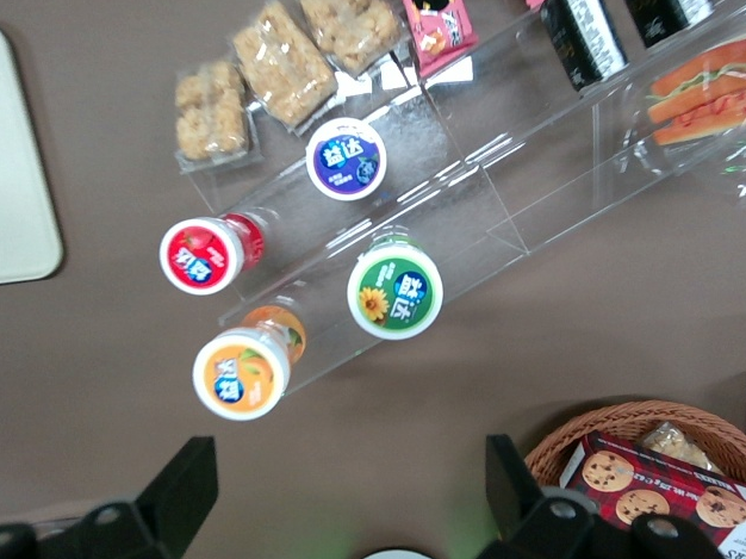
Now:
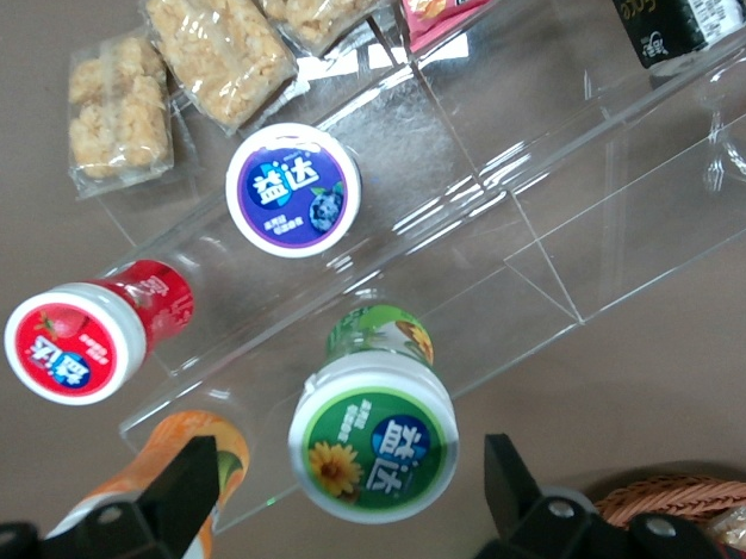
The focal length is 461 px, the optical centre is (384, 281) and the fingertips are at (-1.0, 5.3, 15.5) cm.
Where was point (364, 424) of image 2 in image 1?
[390, 276]
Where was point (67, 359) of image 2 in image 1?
[198, 263]
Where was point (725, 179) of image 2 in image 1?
[628, 165]
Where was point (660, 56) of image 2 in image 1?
[581, 84]
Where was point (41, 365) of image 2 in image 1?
[181, 267]
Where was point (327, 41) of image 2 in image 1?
[362, 67]
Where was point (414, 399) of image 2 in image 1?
[418, 263]
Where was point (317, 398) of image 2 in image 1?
[365, 262]
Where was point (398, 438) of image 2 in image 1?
[409, 285]
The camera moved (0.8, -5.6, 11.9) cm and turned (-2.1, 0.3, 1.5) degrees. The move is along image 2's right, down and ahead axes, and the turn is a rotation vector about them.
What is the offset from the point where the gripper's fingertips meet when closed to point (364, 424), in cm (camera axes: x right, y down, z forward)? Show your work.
In image 1: (390, 276)
Lens distortion: small
Without the rotation = (390, 276) rotated by (2.1, -0.3, -1.5) degrees = (387, 259)
Parallax in y = 259 − 424 = -165 px
Pixels from centre = 259 − 281 = -22 px
Depth = (focal length × move down − pixels from centre × move ahead) ÷ parallax = (461 × (-5.6) − (-22) × 11.9) ÷ (-165) = (-2581.6 − (-261.8)) ÷ (-165) = -2319.8 ÷ (-165) = 14.1 cm
Right of the camera = (x − centre x) × depth ÷ focal length = (364 − 384) × 14.1 ÷ 461 = -0.6 cm
Down from the camera = (y − centre y) × depth ÷ focal length = (424 − 281) × 14.1 ÷ 461 = 4.4 cm
Offset = (right, down, depth) − fingertips = (-0.6, 4.4, 14.1) − (-1.0, 5.3, 15.5) = (0.4, -0.9, -1.4) cm
Between the fingers? maybe
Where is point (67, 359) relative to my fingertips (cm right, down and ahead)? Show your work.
In image 1: (198, 263)
Lens distortion: small
Without the rotation = (198, 263) rotated by (2.1, -0.3, -1.5) degrees = (194, 251)
Parallax in x = 194 − 67 = 127 px
Pixels from centre = 194 − 384 = -190 px
Depth = (focal length × move right − pixels from centre × move ahead) ÷ parallax = (461 × 0.8 − (-190) × 11.9) ÷ 127 = (368.8 − (-2261)) ÷ 127 = 2629.8 ÷ 127 = 20.7 cm
Right of the camera ≈ -14.4 cm
Down from the camera ≈ 3.5 cm
Offset = (right, down, depth) − fingertips = (-14.4, 3.5, 20.7) − (-1.0, 5.3, 15.5) = (-13.4, -1.8, 5.2) cm
Between the fingers? no
